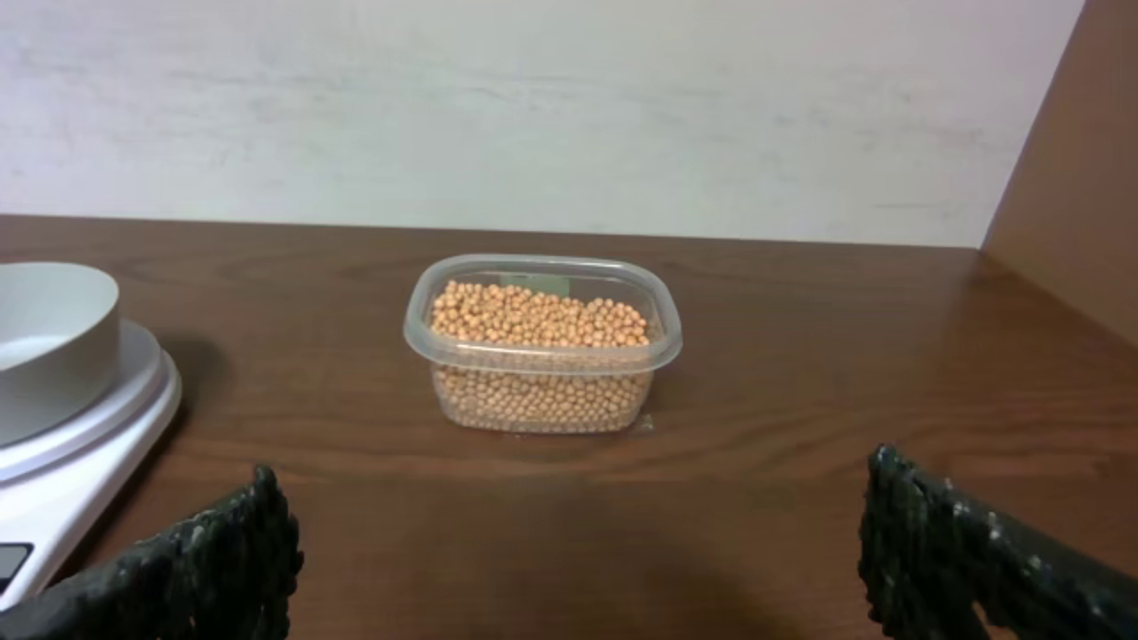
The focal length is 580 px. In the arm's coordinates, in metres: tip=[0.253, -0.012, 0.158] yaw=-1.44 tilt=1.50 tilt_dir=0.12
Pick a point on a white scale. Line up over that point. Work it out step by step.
White scale: at (68, 464)
Where the gripper would land: below the image
Gap right in the image: about -0.232 m
Gap up in the image: about 0.139 m
Image right, in the arm's axes = (cos(yaw), sin(yaw)) = (cos(-1.44), sin(-1.44)) = (0.130, -0.991)
Image up, in the arm's axes = (-sin(yaw), cos(yaw)) = (0.991, 0.130)
Move = gap right * image right + gap up * image up = -0.232 * (0.130, -0.991) + 0.139 * (0.991, 0.130) = (0.108, 0.248) m
New position = tip + move = (0.253, -0.012) + (0.108, 0.248) = (0.361, 0.236) m
Length of the move = sqrt(0.108^2 + 0.248^2) = 0.270 m
Lined up to begin with (within 0.02 m)? 0.270 >= 0.02, so no
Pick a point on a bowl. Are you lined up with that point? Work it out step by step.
Bowl: at (57, 296)
Where the gripper would land: below the image
Gap right in the image: about -0.280 m
Gap up in the image: about 0.217 m
Image right, in the arm's axes = (cos(yaw), sin(yaw)) = (cos(-1.44), sin(-1.44)) = (0.130, -0.991)
Image up, in the arm's axes = (-sin(yaw), cos(yaw)) = (0.991, 0.130)
Move = gap right * image right + gap up * image up = -0.280 * (0.130, -0.991) + 0.217 * (0.991, 0.130) = (0.179, 0.306) m
New position = tip + move = (0.253, -0.012) + (0.179, 0.306) = (0.432, 0.294) m
Length of the move = sqrt(0.179^2 + 0.306^2) = 0.355 m
Lined up (within 0.02 m)? 0.355 >= 0.02, so no
